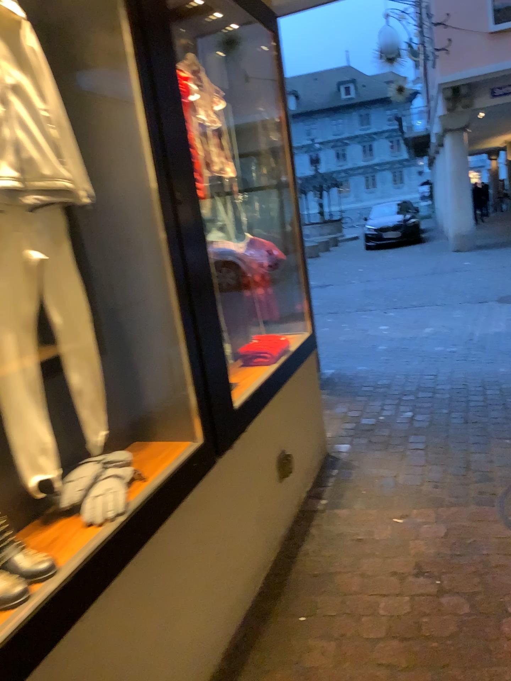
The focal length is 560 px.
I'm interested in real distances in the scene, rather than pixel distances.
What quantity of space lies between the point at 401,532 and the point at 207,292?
1273 mm

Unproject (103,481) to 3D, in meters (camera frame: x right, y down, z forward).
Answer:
(-0.38, 0.38, 1.44)

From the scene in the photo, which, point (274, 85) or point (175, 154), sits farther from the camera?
point (274, 85)

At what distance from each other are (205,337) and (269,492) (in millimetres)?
768

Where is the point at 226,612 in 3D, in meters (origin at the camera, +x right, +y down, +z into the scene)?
(-0.09, 0.88, 1.77)

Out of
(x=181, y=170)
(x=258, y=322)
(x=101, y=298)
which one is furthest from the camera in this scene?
(x=258, y=322)

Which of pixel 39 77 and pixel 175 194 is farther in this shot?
pixel 175 194

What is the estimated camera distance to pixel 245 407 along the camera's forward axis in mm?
1982

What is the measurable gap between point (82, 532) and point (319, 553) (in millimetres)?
1204

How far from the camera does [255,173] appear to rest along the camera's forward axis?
13.1 ft

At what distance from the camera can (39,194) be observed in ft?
4.49

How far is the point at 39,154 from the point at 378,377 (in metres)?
3.35

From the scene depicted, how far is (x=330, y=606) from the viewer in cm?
188

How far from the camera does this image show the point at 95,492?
1.38 m

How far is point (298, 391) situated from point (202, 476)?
35.4 inches

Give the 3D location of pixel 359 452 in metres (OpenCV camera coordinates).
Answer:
(0.57, 0.65, 3.06)

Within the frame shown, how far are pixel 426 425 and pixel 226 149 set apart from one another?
75.6 inches

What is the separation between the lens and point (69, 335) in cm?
147

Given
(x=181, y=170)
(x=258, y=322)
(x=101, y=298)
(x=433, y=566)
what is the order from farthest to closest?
(x=258, y=322)
(x=433, y=566)
(x=181, y=170)
(x=101, y=298)

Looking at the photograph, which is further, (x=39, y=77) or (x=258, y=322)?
(x=258, y=322)

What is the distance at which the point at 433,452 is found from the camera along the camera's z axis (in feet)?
9.55

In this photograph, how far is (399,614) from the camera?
1.80 metres

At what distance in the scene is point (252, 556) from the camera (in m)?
2.01
